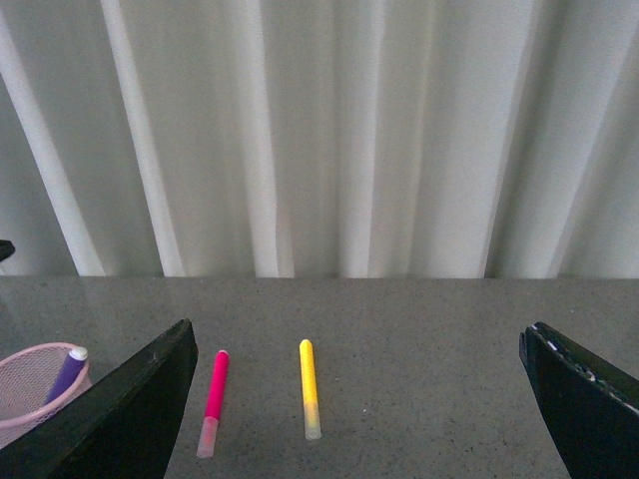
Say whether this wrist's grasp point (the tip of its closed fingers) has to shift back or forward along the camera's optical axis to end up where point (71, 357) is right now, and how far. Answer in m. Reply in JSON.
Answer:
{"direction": "forward", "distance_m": 0.252}

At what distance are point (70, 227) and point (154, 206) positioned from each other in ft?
0.469

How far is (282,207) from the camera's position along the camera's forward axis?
590mm

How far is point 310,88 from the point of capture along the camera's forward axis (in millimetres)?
532

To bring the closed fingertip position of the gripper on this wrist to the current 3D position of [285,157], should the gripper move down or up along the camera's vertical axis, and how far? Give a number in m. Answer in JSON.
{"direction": "up", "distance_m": 0.145}

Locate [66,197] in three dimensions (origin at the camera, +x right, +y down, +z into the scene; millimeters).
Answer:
(-371, -69, 576)

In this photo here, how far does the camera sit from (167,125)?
1.758 ft

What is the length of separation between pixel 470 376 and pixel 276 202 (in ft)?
1.129

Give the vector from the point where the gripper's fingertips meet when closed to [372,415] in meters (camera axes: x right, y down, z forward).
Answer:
(0.048, 0.158, 0.317)

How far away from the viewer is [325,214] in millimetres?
628

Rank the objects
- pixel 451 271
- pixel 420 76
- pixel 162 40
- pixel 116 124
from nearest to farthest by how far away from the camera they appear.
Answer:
1. pixel 162 40
2. pixel 420 76
3. pixel 116 124
4. pixel 451 271

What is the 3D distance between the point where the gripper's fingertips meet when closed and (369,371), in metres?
0.397

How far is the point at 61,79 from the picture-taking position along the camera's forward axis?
0.520 meters

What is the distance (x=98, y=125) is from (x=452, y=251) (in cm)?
57.0

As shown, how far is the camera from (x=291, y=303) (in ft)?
1.951

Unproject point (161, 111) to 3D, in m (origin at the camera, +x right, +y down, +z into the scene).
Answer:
(-0.210, -0.176, 0.523)

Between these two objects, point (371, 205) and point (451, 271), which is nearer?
point (371, 205)

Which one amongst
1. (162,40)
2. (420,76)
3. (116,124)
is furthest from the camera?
(116,124)

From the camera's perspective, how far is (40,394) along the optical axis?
0.388 m

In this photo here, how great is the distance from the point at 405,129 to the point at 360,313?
26.8cm

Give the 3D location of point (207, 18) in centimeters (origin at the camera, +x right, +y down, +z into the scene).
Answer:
(-14.1, -28.2, 49.1)

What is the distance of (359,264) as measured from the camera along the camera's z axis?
643mm

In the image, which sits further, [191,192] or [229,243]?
[229,243]

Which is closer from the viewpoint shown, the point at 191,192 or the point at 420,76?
the point at 420,76

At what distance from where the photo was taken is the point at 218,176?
61.3 centimetres

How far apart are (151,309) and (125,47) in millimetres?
350

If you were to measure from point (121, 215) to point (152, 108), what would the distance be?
8.56 inches
